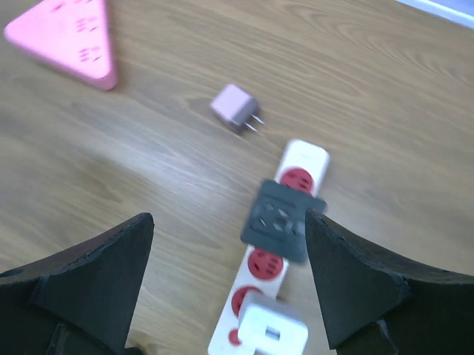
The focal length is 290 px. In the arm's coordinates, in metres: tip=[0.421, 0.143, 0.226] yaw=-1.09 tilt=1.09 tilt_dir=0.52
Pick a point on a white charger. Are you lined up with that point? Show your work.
White charger: pixel (272, 328)
Going straight down, the gripper lands at: (242, 228)
Offset right in the picture ~ 0.024 m
Offset up in the picture ~ -0.082 m
Picture right, in the arm's axes = (cos(yaw), sin(yaw)) = (cos(-1.09), sin(-1.09)) = (0.462, -0.887)
Picture up, in the arm's axes = (-sin(yaw), cos(yaw)) = (0.887, 0.462)
Move = offset right * picture right + offset up * picture up = 0.024 * (0.462, -0.887) + (-0.082) * (0.887, 0.462) = (-0.062, -0.059) m
Goal = tip + move = (0.421, 0.143) + (-0.062, -0.059) = (0.359, 0.084) m
Length of the move = sqrt((-0.062)**2 + (-0.059)**2) = 0.086 m
Lined up (within 0.02 m)? 0.086 >= 0.02, so no
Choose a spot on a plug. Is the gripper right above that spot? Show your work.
Plug: pixel (234, 106)
Going straight down, the gripper lands at: (242, 228)
Offset right in the picture ~ -0.012 m
Offset up in the picture ~ 0.142 m
Picture right, in the arm's axes = (cos(yaw), sin(yaw)) = (cos(-1.09), sin(-1.09)) = (0.462, -0.887)
Picture up, in the arm's axes = (-sin(yaw), cos(yaw)) = (0.887, 0.462)
Move = offset right * picture right + offset up * picture up = -0.012 * (0.462, -0.887) + 0.142 * (0.887, 0.462) = (0.120, 0.076) m
Goal = tip + move = (0.421, 0.143) + (0.120, 0.076) = (0.541, 0.219) m
Length of the move = sqrt(0.120**2 + 0.076**2) = 0.142 m
Lined up (within 0.02 m)? 0.142 >= 0.02, so no
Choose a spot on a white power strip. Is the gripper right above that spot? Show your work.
White power strip: pixel (308, 157)
Going straight down, the gripper lands at: (242, 228)
Offset right in the picture ~ 0.069 m
Offset up in the picture ~ 0.079 m
Picture right, in the arm's axes = (cos(yaw), sin(yaw)) = (cos(-1.09), sin(-1.09)) = (0.462, -0.887)
Picture up, in the arm's axes = (-sin(yaw), cos(yaw)) = (0.887, 0.462)
Move = offset right * picture right + offset up * picture up = 0.069 * (0.462, -0.887) + 0.079 * (0.887, 0.462) = (0.102, -0.025) m
Goal = tip + move = (0.421, 0.143) + (0.102, -0.025) = (0.523, 0.118) m
Length of the move = sqrt(0.102**2 + (-0.025)**2) = 0.105 m
Lined up (within 0.02 m)? 0.105 >= 0.02, so no
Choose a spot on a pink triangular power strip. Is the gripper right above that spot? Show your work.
Pink triangular power strip: pixel (63, 32)
Going straight down, the gripper lands at: (242, 228)
Offset right in the picture ~ -0.223 m
Offset up in the picture ~ 0.244 m
Picture right, in the arm's axes = (cos(yaw), sin(yaw)) = (cos(-1.09), sin(-1.09)) = (0.462, -0.887)
Picture up, in the arm's axes = (-sin(yaw), cos(yaw)) = (0.887, 0.462)
Move = offset right * picture right + offset up * picture up = -0.223 * (0.462, -0.887) + 0.244 * (0.887, 0.462) = (0.113, 0.311) m
Goal = tip + move = (0.421, 0.143) + (0.113, 0.311) = (0.534, 0.454) m
Length of the move = sqrt(0.113**2 + 0.311**2) = 0.331 m
Lined up (within 0.02 m)? 0.331 >= 0.02, so no
